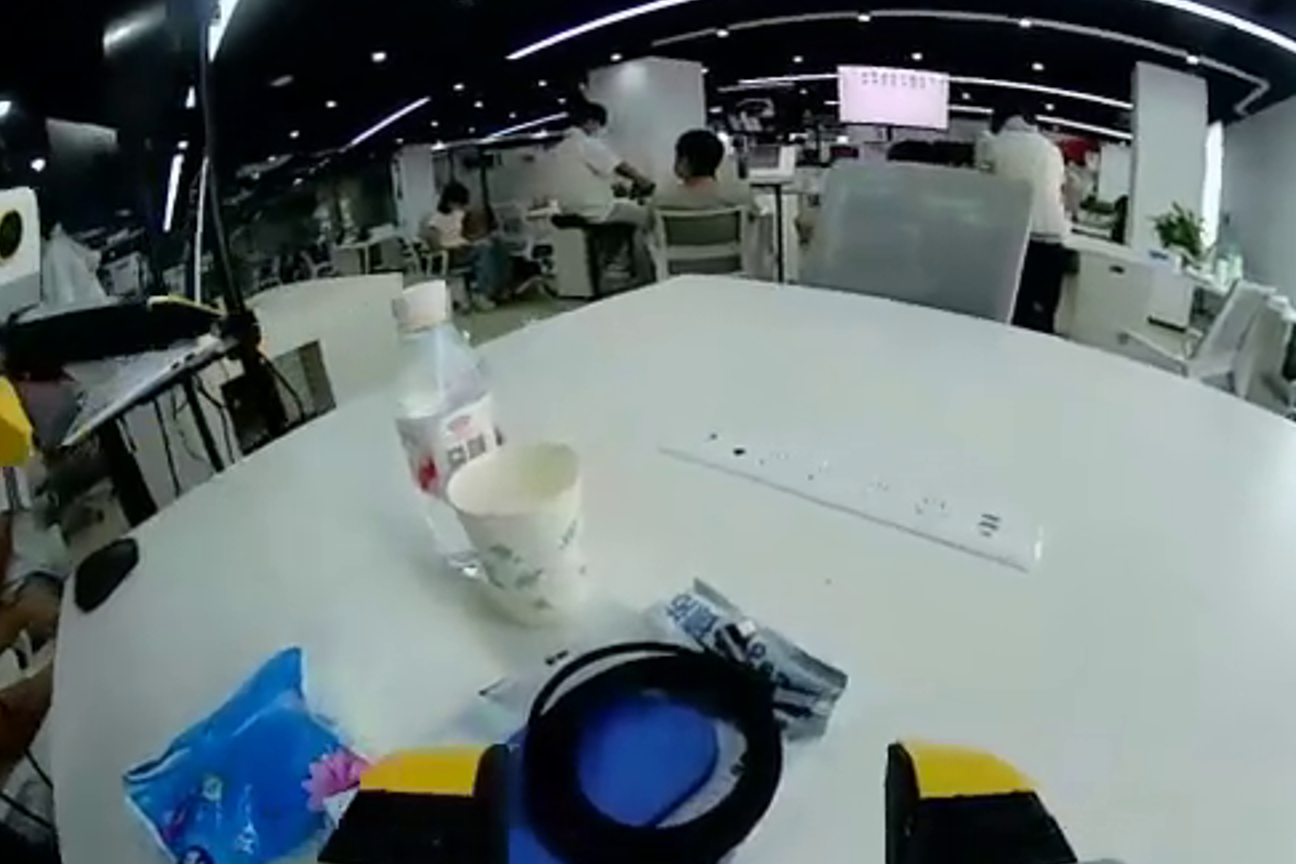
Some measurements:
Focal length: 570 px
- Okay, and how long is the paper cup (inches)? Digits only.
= 3.7
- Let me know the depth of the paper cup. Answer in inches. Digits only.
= 9.9
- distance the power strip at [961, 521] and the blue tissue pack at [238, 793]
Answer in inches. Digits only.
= 17.7
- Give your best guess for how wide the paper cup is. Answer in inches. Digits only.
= 2.1
